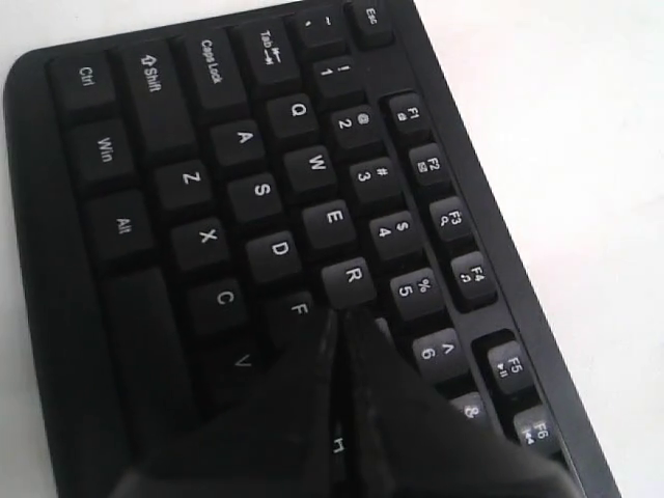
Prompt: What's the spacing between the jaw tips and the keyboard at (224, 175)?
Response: 6.8cm

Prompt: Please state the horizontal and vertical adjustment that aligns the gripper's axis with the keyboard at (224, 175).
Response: left by 3.3cm / up by 3.5cm

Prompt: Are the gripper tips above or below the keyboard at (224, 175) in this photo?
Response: below

